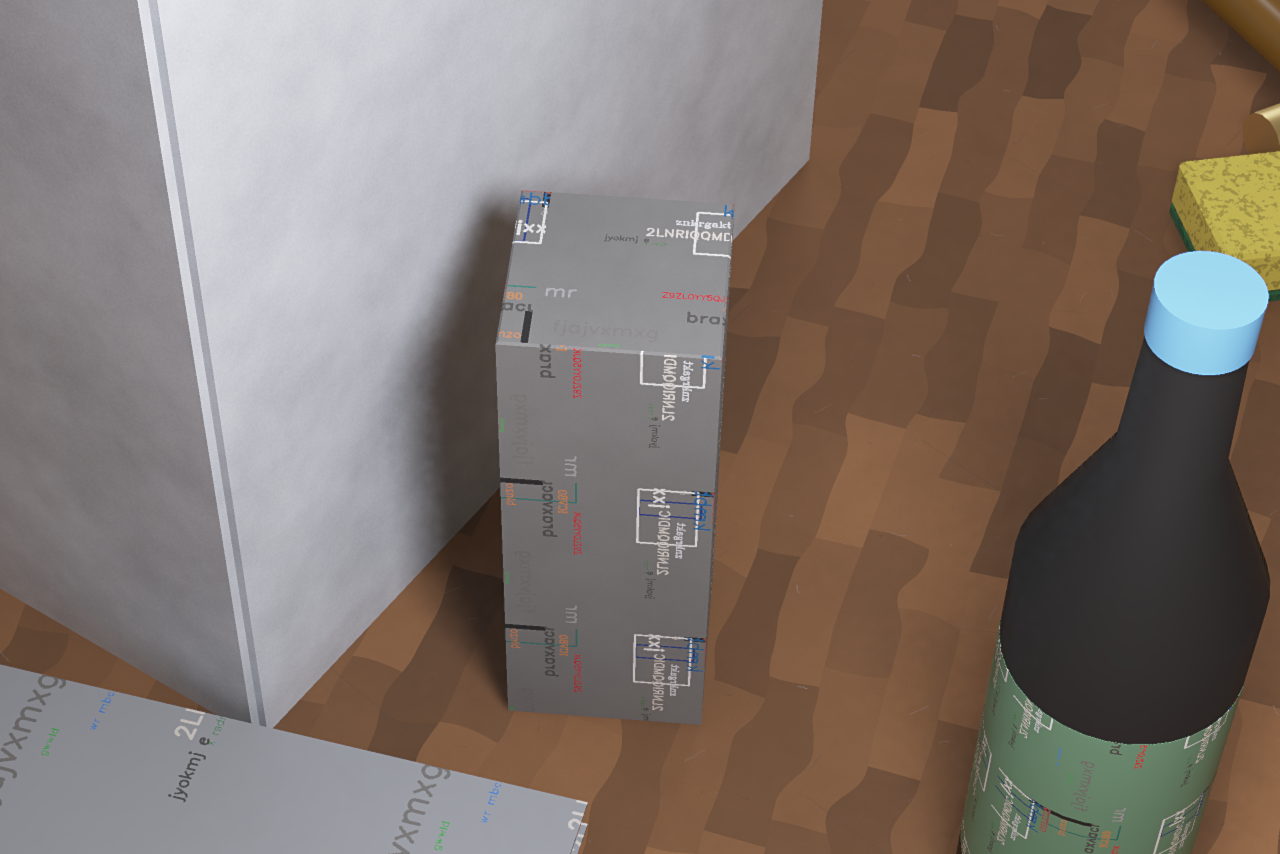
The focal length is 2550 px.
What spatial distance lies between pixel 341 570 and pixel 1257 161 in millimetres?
459

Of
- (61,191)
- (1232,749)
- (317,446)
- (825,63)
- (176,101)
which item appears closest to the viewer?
(176,101)

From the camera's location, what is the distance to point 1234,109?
47.10 inches

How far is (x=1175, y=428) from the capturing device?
0.693 m

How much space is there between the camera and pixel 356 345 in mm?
874

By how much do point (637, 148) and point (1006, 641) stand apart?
1.011ft

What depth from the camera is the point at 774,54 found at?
3.544ft

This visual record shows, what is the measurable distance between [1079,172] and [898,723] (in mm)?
329

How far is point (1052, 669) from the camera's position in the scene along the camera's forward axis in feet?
2.465

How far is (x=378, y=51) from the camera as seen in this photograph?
0.806 m

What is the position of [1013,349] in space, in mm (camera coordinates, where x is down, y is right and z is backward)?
(-33, 159, -1085)

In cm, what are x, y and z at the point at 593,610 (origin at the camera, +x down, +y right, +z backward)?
(6.5, -1.6, -90.2)

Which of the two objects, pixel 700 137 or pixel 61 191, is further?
pixel 700 137

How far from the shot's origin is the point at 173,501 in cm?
86.1

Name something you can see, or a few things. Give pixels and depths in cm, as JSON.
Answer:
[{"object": "bottle", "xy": [1132, 602], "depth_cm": 72.5}]

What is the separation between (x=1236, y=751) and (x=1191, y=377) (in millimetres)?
304

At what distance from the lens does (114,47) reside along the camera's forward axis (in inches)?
28.13
